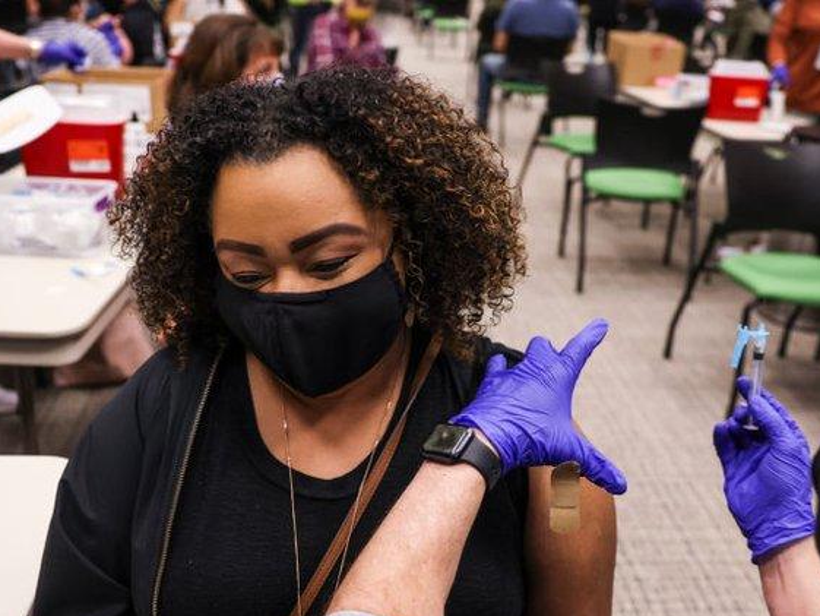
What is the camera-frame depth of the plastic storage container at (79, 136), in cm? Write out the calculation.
Edges: (20, 151), (125, 151)
Actual size across the line of sight ≈ 30.0 cm
Apparent size = 125 − 20 = 105 px
Focal length ≈ 900 px
Distance from the camera = focal length × actual size ÷ apparent size = 900 × 30.0 ÷ 105 = 257.1 cm
